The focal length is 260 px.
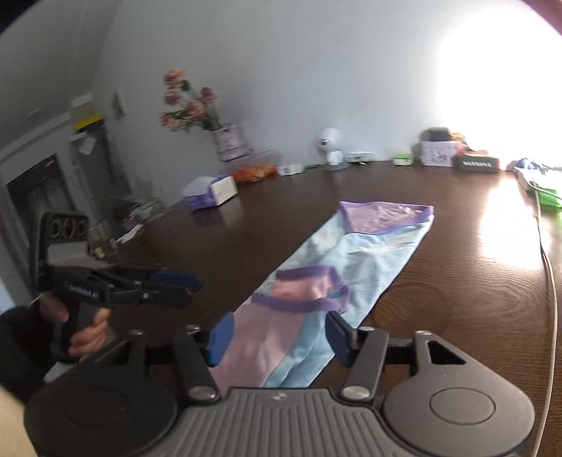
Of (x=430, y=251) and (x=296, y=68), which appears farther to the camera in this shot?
(x=296, y=68)

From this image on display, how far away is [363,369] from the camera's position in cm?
6.9

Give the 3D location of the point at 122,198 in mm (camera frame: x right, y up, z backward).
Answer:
(-1892, 684, -2688)

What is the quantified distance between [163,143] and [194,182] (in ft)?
4.215

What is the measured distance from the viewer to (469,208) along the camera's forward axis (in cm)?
32.6

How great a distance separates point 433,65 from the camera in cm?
45.4

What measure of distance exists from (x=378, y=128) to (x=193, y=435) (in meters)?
0.825

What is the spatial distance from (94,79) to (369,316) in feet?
13.072

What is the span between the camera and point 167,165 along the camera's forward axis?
1.837 metres

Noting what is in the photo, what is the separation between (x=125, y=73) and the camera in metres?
1.547

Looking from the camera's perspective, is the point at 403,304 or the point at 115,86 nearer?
the point at 403,304

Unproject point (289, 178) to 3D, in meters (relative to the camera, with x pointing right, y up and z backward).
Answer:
(0.031, 0.246, -0.813)

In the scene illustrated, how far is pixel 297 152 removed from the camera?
3.054 ft

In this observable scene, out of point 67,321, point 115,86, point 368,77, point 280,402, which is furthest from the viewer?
point 115,86

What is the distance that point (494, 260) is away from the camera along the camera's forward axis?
21.7cm

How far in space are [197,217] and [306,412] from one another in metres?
0.727

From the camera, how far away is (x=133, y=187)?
2.738 m

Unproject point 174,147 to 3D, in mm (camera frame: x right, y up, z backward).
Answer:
(-744, 763, -1620)

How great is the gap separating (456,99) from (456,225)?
45.2 cm

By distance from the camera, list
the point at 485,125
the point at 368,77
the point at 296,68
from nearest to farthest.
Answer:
the point at 485,125
the point at 368,77
the point at 296,68

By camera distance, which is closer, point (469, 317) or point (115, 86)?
point (469, 317)

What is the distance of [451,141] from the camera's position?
49.6cm

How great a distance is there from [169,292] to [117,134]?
10.129 ft
